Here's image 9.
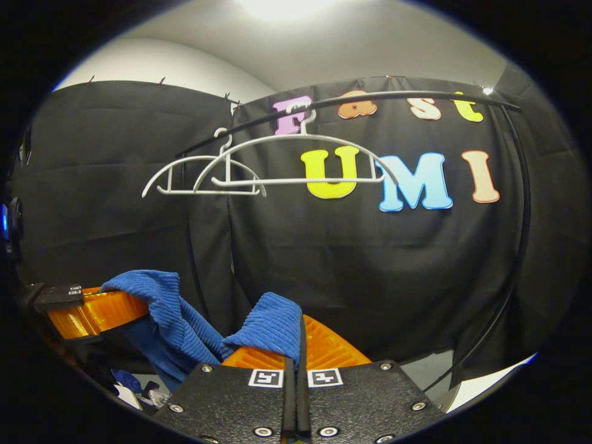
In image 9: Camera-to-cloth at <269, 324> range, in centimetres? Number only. 11.6
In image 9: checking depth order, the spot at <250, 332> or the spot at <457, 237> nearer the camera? spot at <250, 332>
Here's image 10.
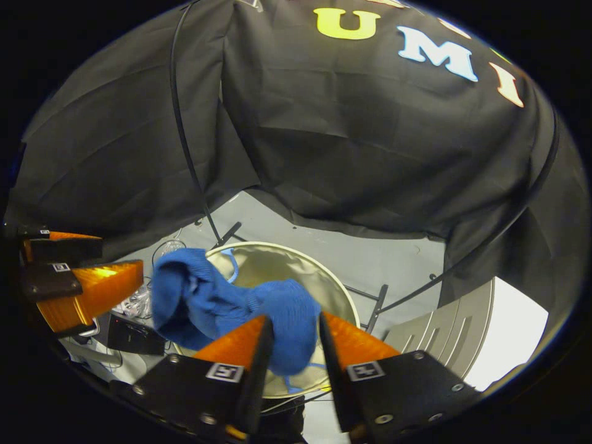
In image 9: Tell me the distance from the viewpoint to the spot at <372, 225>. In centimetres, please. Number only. 82.8
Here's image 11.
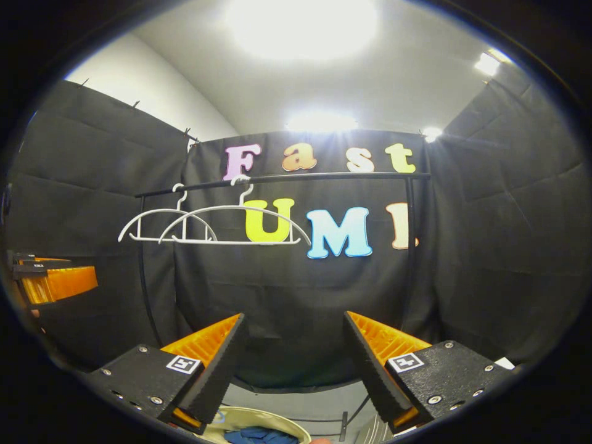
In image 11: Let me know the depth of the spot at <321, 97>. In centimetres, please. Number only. 219.1
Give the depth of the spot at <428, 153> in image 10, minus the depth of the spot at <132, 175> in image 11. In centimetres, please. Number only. -26.2
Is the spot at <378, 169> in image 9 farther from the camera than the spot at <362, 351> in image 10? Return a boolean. True
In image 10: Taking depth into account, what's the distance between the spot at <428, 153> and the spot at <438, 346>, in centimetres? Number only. 73.4
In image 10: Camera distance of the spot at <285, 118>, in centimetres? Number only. 72.0
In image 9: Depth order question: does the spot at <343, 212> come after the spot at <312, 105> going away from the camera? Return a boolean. True
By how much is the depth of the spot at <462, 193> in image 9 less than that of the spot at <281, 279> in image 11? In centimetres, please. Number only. 34.8
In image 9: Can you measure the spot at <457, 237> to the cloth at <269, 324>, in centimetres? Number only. 88.1
